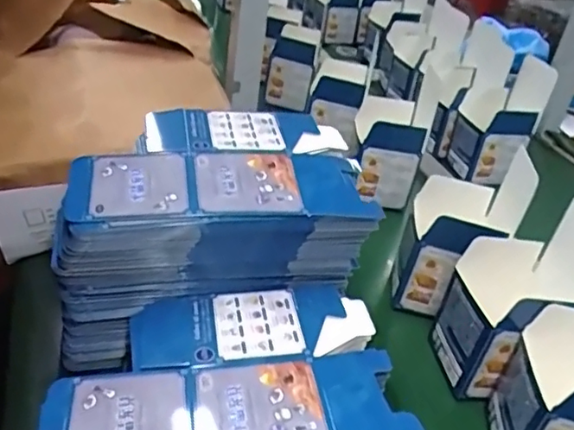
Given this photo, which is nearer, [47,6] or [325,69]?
[47,6]

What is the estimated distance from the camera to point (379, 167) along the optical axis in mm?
724

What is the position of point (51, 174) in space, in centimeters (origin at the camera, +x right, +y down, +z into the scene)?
(-22.7, -3.9, 55.3)

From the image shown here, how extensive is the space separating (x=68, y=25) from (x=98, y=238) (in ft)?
2.06

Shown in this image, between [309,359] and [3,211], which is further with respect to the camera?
[3,211]

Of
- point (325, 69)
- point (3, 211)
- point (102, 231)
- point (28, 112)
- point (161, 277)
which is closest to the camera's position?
point (102, 231)

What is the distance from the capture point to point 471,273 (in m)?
0.54

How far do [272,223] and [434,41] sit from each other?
2.295 feet

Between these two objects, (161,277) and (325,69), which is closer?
(161,277)

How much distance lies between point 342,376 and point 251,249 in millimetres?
122

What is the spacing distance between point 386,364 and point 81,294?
241mm

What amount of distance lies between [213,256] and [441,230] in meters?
0.23

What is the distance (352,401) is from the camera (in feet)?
1.30

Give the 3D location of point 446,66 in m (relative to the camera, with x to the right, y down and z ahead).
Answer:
(0.250, -0.234, 0.898)

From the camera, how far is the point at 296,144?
20.39 inches

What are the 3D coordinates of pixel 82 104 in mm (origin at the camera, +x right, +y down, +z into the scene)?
(-225, -121, 631)

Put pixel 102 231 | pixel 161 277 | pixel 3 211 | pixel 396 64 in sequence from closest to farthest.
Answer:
pixel 102 231 → pixel 161 277 → pixel 3 211 → pixel 396 64

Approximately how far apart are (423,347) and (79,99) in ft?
1.53

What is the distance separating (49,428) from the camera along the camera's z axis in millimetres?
365

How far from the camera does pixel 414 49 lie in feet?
3.24

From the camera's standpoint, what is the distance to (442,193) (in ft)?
2.01

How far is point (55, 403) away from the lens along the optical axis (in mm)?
378

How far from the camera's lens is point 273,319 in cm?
45.7
